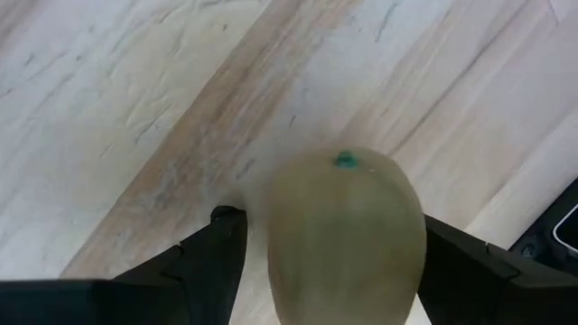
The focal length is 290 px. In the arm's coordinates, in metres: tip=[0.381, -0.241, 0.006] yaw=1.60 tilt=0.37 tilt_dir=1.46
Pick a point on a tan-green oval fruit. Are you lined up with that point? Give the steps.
Tan-green oval fruit: pixel (348, 239)
Going straight down, the gripper lands at: (318, 216)
Error right in the image ≈ -0.008 m, ignoring height (the point only appears right of the landing spot because of the viewpoint)
Error up in the image ≈ 0.014 m, ignoring height (the point only appears below the landing spot because of the viewpoint)
Image right, in the arm's axes = (cos(yaw), sin(yaw)) = (cos(1.60), sin(1.60)) = (-0.029, 1.000)
Image up, in the arm's axes = (-sin(yaw), cos(yaw)) = (-1.000, -0.029)
Move = error right * image right + error up * image up = -0.008 * (-0.029, 1.000) + 0.014 * (-1.000, -0.029) = (-0.014, -0.008) m
Goal = tip + move = (0.381, -0.241) + (-0.014, -0.008) = (0.367, -0.249) m
Length of the move = sqrt((-0.014)^2 + (-0.008)^2) = 0.016 m
Lined up (within 0.02 m)? 0.016 < 0.02, so yes
